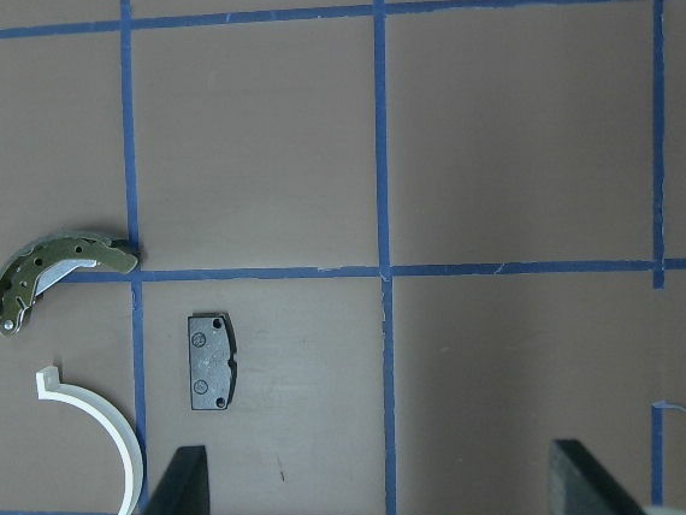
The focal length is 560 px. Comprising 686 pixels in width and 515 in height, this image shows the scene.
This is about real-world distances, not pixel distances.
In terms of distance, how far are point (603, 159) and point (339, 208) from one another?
239mm

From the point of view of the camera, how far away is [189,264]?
1.734 feet

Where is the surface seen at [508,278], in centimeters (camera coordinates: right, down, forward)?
(15.0, 1.9, 51.1)

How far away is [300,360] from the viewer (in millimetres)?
526

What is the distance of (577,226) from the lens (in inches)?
19.89

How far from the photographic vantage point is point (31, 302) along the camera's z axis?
524 mm

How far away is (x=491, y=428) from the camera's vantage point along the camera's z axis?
0.52 meters

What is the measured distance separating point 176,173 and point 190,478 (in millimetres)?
435

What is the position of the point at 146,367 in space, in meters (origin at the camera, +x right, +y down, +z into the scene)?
(-0.190, 0.106, 0.536)

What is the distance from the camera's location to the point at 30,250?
51.5 cm

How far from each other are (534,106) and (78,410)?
0.52 metres

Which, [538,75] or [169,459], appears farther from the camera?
[169,459]

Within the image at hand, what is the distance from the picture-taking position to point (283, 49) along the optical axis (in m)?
0.51

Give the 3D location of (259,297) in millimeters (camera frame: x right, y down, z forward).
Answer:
(-79, 38, 526)

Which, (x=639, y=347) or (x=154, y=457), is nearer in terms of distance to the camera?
(x=639, y=347)

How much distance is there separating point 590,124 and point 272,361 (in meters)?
0.36

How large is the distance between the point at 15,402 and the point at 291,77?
0.42 metres

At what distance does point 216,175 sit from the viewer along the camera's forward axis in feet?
1.72

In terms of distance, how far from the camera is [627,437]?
510mm

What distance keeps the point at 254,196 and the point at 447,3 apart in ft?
0.81
